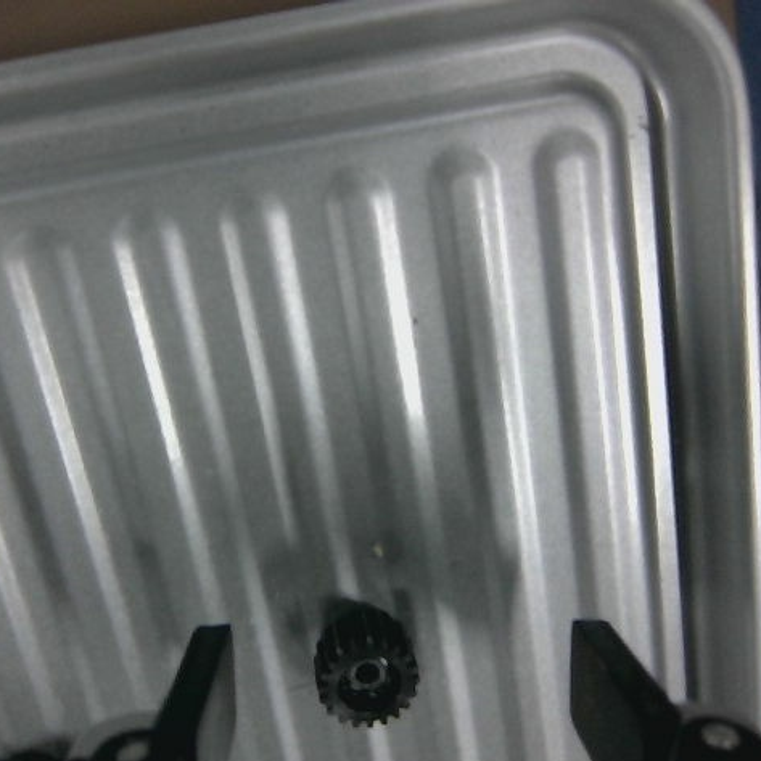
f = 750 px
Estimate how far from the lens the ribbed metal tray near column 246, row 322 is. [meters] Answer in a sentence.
The z-distance from the camera to the ribbed metal tray near column 246, row 322 is 0.147 meters.

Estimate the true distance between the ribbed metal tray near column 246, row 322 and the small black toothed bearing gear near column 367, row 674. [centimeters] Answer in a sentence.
The distance of the ribbed metal tray near column 246, row 322 from the small black toothed bearing gear near column 367, row 674 is about 7.9 centimeters.

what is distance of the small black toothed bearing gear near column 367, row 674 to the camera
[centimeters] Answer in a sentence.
The small black toothed bearing gear near column 367, row 674 has a depth from the camera of 15.9 centimeters.

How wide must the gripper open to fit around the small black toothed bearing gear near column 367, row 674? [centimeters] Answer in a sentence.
The real-world width of the small black toothed bearing gear near column 367, row 674 is close to 2.0 centimeters.

